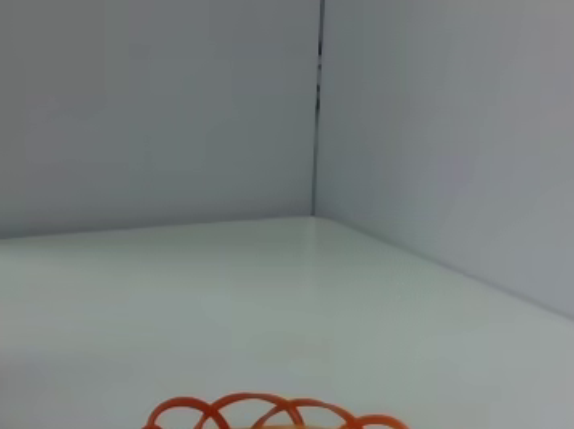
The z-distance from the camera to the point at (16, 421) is 46 cm.
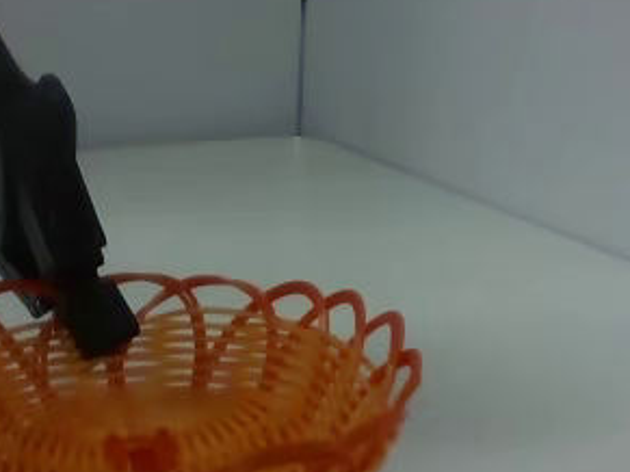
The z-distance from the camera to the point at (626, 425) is 49 cm.
